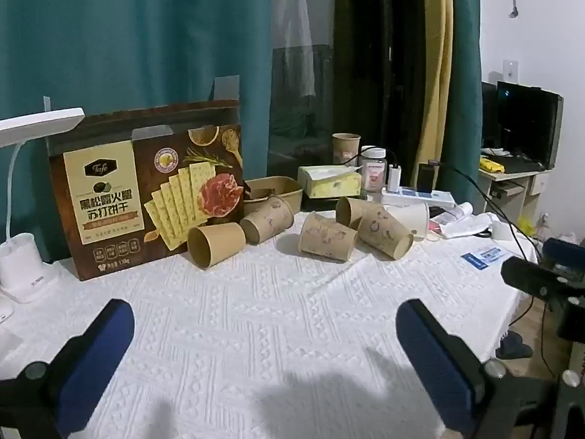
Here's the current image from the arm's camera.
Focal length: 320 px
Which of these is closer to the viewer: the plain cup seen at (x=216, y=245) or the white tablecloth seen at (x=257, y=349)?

The white tablecloth is nearer.

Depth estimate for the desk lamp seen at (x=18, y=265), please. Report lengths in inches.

It's roughly 15.6 inches from the lens.

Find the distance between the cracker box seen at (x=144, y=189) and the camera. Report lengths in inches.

18.9 inches, roughly.

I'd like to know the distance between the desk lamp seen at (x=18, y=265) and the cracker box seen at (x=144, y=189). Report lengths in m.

Looks like 0.257 metres.

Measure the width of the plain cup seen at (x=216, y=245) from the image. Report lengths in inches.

Probably around 2.4 inches.

